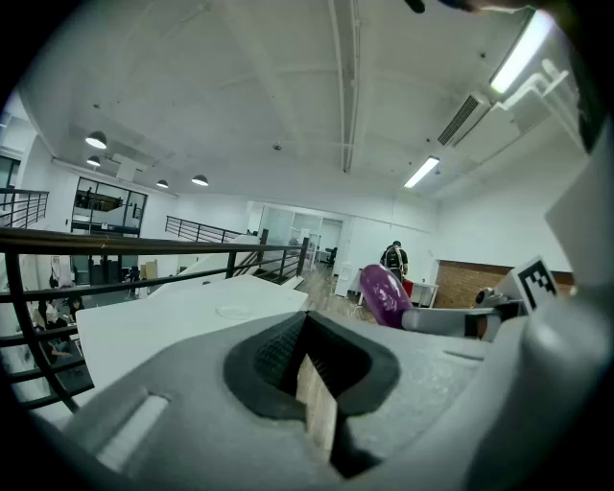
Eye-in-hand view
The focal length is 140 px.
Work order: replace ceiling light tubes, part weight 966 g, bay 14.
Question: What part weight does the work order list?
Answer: 966 g

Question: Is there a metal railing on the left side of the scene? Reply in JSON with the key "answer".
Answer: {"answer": "yes"}

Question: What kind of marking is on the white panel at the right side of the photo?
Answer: It has a black-and-white square marker pattern, like a fiducial tag.

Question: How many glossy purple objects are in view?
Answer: There is one glossy purple object.

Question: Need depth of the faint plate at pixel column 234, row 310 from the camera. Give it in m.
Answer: 0.67 m

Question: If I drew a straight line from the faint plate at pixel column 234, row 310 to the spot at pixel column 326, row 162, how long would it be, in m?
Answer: 4.53 m

